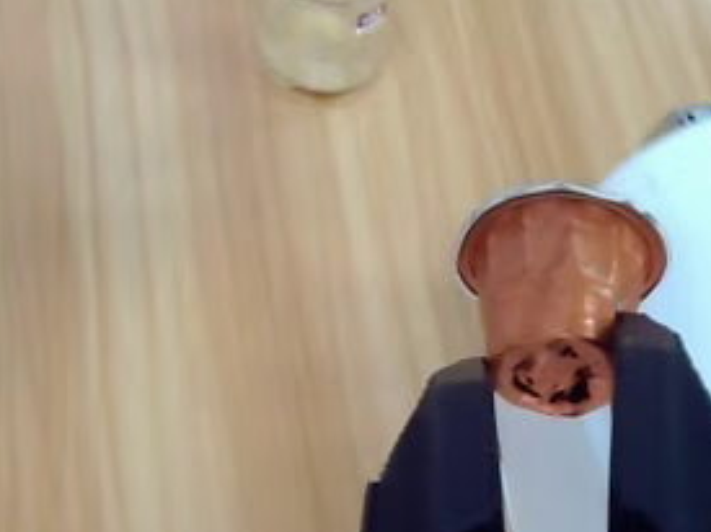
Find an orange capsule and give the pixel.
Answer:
(562, 269)

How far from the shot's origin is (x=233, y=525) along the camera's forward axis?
14.55 inches

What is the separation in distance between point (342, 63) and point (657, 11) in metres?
0.235

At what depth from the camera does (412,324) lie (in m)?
0.418

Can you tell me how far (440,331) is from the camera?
1.368 feet

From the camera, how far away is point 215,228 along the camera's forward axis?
432mm

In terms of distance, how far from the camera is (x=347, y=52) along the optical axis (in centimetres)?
43.4

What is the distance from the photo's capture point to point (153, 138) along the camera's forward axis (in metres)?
0.450

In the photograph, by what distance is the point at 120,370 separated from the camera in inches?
15.64

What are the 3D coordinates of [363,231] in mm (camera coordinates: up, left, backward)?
(19, -5, -438)

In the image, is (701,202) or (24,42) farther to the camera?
(24,42)

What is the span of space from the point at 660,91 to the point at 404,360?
0.840 feet

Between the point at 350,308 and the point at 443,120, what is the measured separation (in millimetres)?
133

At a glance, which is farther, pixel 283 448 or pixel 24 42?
pixel 24 42

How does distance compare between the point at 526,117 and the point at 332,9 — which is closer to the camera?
the point at 332,9

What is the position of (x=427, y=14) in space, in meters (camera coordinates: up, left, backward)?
(0.153, -0.046, -0.501)

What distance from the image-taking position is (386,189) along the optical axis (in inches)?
17.70

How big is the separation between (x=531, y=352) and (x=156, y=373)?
0.311 meters
